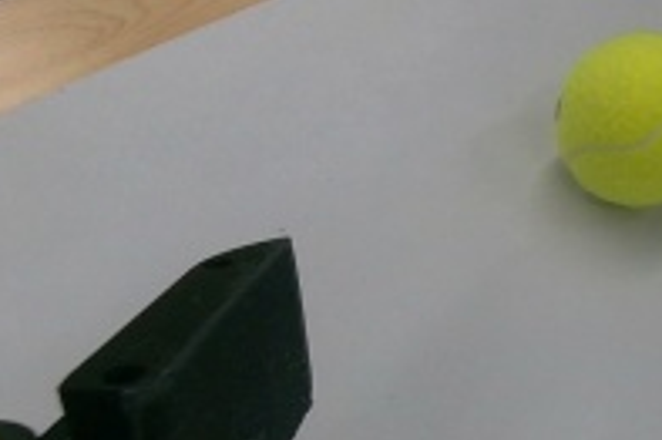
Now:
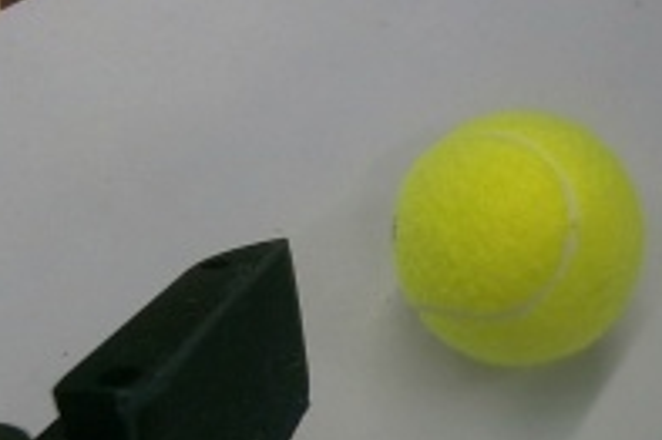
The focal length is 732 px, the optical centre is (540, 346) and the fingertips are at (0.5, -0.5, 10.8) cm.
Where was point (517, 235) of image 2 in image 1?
[646, 90]
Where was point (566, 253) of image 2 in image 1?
out of view
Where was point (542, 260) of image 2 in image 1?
out of view
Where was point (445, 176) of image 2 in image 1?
[600, 59]
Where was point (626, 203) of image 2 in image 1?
out of view
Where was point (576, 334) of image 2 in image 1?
out of view
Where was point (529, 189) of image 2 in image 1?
[655, 64]
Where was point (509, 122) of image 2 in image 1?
[640, 35]
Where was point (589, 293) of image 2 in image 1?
out of view
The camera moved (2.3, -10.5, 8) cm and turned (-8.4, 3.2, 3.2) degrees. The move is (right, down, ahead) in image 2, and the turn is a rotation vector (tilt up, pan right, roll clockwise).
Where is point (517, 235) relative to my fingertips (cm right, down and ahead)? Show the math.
In image 1: (646, 90)
Lens distortion: small
Corrected for the turn = (646, 90) rotated by (8.4, -3.2, -3.2) degrees = (592, -41)
Disparity in y = -41 − 235 = -276 px
Pixels from centre = -41 − 346 = -387 px
Depth = (focal length × move down − pixels from centre × move ahead) / disparity = (732 × (-10.5) − (-387) × 8) / (-276) = (-7686 − (-3096)) / (-276) = -4590 / (-276) = 16.6 cm
Right of the camera = (x − centre x) × depth / focal length = (517 − 540) × 16.6 / 732 = -0.5 cm
Down from the camera = (y − centre y) × depth / focal length = (235 − 346) × 16.6 / 732 = -2.5 cm
Offset = (right, down, depth) − fingertips = (-0.5, -2.5, 16.6) − (0.5, -0.5, 10.8) = (-1.0, -2.0, 5.8) cm
If I closed now, would that point be between the fingertips? no
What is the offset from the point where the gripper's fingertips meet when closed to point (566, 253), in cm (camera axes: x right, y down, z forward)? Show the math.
In image 1: out of view, so can't triangulate
Depth by eye ≈ 16.8 cm
Right of the camera = (x − centre x) × depth / focal length = (566 − 540) × 16.8 / 732 = 0.6 cm
Down from the camera = (y − centre y) × depth / focal length = (253 − 346) × 16.8 / 732 = -2.1 cm
Offset = (right, down, depth) − fingertips = (0.6, -2.1, 16.8) − (0.5, -0.5, 10.8) = (0.1, -1.6, 6.0) cm
If I closed now, would that point be between the fingertips? no
